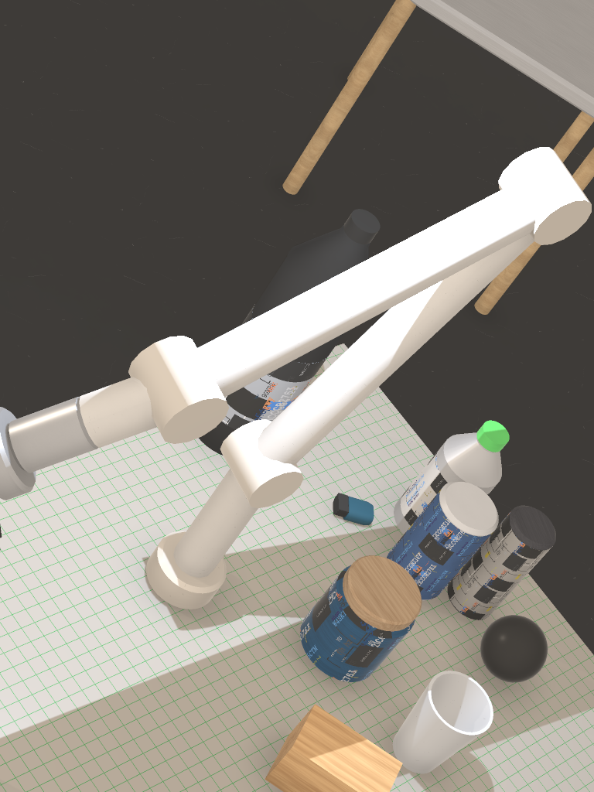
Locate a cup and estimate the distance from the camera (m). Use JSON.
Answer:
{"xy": [442, 722], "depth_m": 1.844}

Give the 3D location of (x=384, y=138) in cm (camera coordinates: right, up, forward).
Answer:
(15.6, 45.7, 362.3)

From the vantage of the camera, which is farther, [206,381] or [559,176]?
[559,176]

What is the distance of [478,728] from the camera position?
1882 millimetres

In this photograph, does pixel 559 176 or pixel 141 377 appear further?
pixel 559 176

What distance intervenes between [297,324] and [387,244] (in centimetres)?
193.0

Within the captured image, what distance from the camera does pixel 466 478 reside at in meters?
2.035

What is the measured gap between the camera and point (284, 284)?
6.316 ft

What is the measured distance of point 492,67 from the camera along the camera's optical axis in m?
3.934

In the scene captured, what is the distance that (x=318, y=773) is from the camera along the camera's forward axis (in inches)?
70.75

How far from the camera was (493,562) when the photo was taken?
79.34 inches

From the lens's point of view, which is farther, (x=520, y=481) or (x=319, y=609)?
(x=520, y=481)

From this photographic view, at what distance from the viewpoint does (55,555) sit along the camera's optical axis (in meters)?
1.883

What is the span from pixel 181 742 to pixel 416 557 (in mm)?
336

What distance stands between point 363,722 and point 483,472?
0.936 feet

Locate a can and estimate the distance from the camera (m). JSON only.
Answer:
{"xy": [445, 536], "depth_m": 1.986}

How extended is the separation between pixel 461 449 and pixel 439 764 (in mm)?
321

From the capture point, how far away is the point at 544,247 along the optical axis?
3631mm

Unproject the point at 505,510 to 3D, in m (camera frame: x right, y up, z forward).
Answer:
(0.321, -0.175, 3.139)
